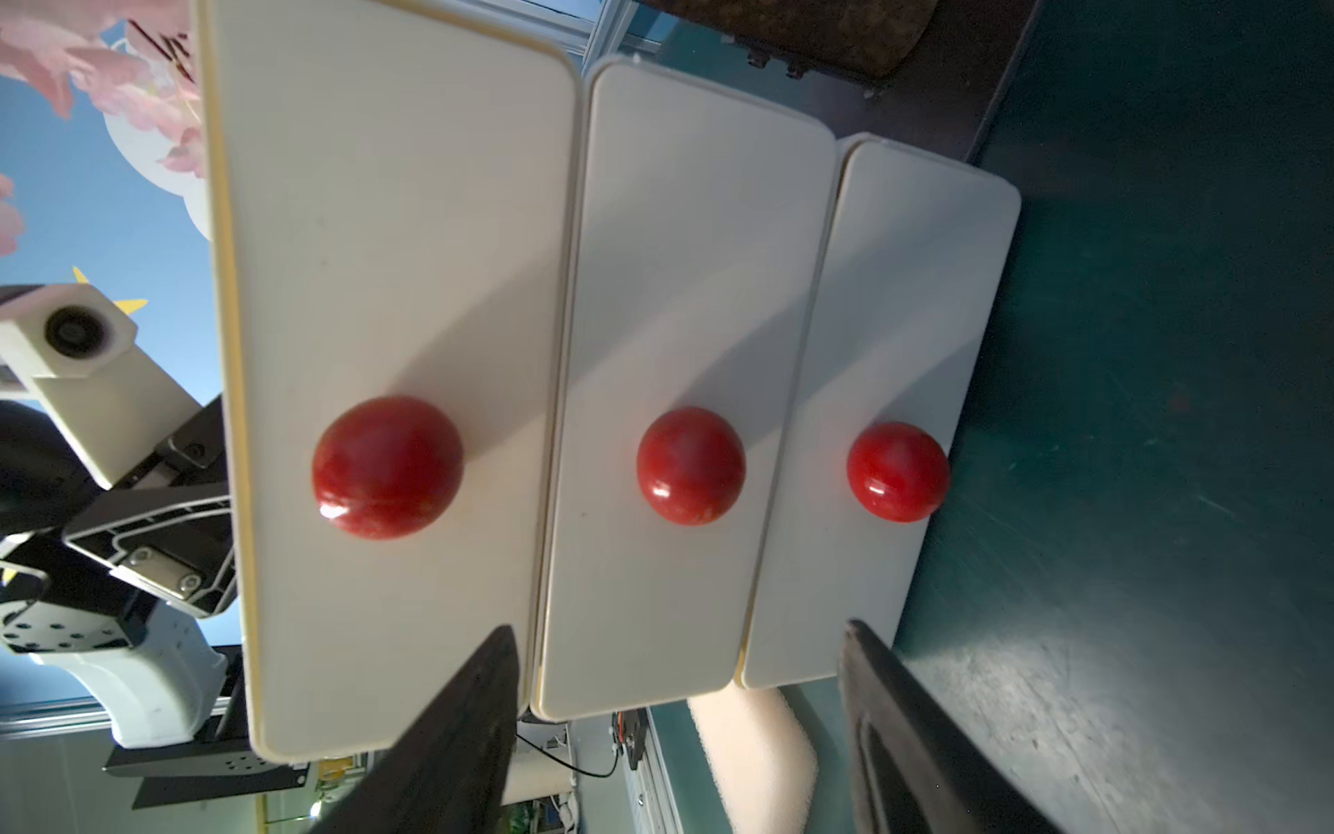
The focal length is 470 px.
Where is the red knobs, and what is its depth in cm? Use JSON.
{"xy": [690, 473], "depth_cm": 12.5}
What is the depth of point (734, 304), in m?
0.134
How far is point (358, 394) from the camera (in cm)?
11.4
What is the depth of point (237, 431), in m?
0.109
